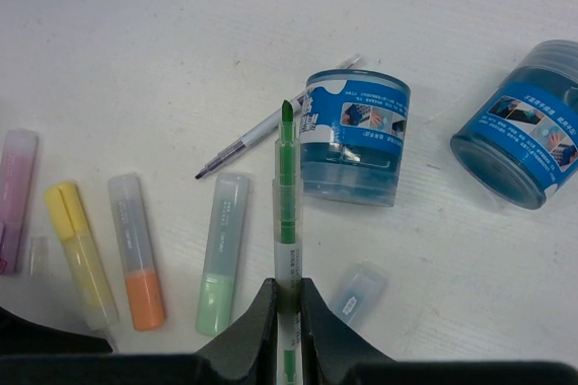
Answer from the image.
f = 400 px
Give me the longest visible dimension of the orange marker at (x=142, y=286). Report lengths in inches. 4.6 inches
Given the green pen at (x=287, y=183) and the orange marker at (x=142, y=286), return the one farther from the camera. The orange marker
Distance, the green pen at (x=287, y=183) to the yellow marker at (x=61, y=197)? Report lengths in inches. 9.9 inches
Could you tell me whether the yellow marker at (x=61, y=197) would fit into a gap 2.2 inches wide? Yes
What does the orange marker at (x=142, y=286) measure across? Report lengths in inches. 0.9 inches
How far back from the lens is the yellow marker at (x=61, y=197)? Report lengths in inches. 11.9 inches
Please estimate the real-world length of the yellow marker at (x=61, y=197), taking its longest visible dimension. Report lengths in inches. 4.6 inches
